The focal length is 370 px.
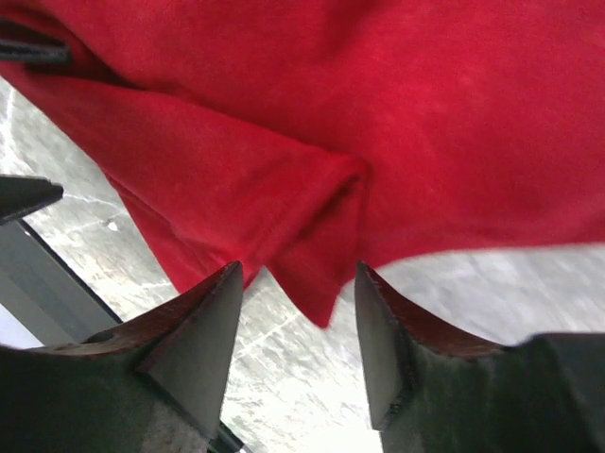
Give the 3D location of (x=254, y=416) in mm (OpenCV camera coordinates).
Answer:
(-41, 142, 274)

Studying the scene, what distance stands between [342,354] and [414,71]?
0.15 meters

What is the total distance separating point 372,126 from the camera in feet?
0.44

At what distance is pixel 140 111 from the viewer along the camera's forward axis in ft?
0.48

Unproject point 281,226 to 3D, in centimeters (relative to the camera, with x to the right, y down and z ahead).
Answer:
(-1.1, 0.1, 14.4)

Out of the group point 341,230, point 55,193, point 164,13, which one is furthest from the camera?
point 55,193

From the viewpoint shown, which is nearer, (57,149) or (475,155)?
(475,155)

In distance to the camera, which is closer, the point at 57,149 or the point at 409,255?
the point at 409,255

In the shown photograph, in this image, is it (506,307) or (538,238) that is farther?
(506,307)

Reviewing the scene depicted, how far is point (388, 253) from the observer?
0.533 feet

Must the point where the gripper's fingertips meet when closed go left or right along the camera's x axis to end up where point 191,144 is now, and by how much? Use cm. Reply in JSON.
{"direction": "left", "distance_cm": 4.1}

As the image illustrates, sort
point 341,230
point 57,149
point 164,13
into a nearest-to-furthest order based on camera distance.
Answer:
point 164,13
point 341,230
point 57,149

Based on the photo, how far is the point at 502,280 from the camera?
15.7cm

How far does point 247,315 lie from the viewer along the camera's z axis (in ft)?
0.74

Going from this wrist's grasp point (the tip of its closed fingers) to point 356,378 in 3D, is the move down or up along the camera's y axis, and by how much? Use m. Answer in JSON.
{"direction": "down", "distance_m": 0.072}

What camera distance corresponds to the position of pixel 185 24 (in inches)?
4.77

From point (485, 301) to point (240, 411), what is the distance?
20.2 cm

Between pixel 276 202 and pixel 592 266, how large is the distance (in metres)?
0.12

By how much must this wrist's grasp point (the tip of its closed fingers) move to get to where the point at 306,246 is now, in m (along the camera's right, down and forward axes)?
(0.004, -0.009, 0.003)

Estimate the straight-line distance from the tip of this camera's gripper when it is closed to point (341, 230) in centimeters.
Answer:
2.4

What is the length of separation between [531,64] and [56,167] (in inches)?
9.99

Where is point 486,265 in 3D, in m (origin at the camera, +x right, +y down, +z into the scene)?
(0.074, 0.017, 0.156)

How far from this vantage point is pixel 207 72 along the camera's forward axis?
12.9cm

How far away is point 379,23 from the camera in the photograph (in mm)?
116

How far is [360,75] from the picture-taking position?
0.13 metres

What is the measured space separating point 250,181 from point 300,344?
0.389ft
